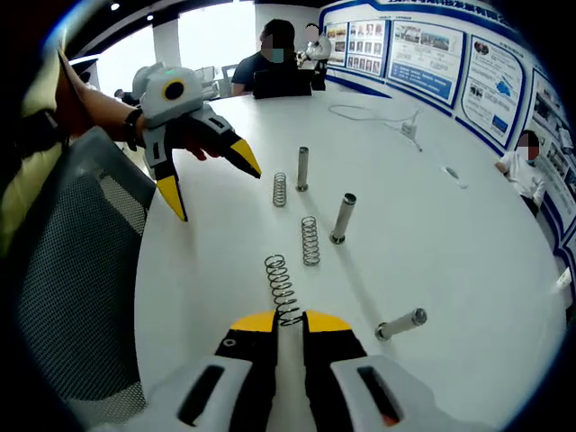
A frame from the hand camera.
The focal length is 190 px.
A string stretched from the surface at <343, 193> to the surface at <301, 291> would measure 5.5 in.
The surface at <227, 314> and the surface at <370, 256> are 5.8 in apart.
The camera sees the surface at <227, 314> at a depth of 5.5 in.
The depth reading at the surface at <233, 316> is 5.5 in.
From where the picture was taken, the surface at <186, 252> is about 7.0 in away.
